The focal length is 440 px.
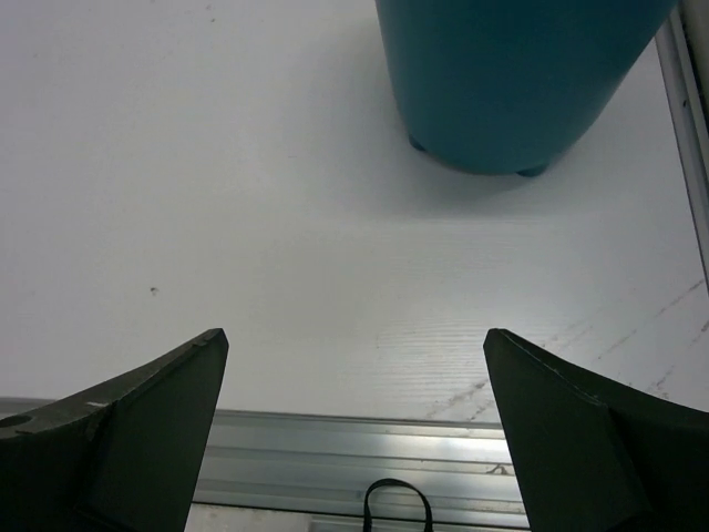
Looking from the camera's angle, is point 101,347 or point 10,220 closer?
point 101,347

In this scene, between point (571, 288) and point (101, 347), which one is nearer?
point (571, 288)

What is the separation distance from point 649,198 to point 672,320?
12.0 centimetres

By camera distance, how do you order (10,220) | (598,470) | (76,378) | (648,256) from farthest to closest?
1. (10,220)
2. (76,378)
3. (648,256)
4. (598,470)

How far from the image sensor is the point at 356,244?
448mm

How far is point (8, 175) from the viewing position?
541 millimetres

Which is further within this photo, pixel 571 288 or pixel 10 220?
pixel 10 220

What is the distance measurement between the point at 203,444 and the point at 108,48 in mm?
653

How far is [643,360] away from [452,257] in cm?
18.9

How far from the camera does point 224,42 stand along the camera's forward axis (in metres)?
0.562

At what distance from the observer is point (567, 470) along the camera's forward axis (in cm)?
9.1

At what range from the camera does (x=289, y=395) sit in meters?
0.411

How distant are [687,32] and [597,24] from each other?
1.124ft

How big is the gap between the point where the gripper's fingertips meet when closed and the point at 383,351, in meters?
0.270

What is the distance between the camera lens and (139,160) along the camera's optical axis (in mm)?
520

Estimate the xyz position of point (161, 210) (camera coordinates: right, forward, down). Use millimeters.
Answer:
(-226, 493, -67)

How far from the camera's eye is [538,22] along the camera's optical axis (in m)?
0.246

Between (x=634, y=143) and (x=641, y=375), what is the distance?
0.234 m

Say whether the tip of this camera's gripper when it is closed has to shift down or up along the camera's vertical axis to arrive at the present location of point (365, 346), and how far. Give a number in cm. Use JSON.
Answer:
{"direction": "down", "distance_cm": 5.0}

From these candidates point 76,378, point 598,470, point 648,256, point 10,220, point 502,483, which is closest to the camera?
point 598,470

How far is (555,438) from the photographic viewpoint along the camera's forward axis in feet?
0.316

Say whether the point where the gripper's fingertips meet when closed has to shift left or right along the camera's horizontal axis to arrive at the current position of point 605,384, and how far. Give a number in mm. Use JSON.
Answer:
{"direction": "right", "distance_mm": 55}

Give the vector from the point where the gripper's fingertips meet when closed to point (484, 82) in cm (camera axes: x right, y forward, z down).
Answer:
(8.9, 15.4, -15.3)

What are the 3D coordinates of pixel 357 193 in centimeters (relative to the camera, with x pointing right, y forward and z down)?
(-0.3, 46.6, -8.1)

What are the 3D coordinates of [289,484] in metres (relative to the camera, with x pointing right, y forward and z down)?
(-0.063, 0.386, 0.192)

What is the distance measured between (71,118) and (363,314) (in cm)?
46.5

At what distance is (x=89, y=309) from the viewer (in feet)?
1.533
